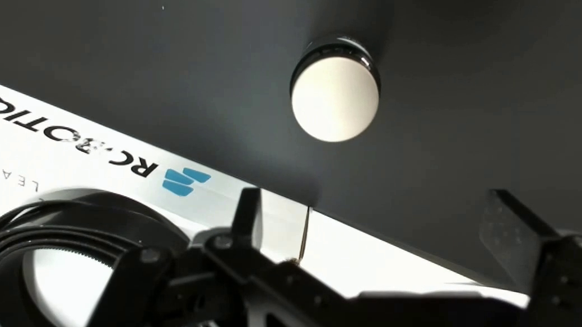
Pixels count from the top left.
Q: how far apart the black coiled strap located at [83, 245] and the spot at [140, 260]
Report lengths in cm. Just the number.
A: 21.1
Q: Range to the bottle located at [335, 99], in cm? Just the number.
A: 25.5
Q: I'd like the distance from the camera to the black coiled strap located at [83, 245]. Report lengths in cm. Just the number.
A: 28.6
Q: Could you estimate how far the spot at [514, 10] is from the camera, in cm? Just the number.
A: 32.9
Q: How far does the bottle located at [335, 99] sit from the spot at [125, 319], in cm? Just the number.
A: 19.3
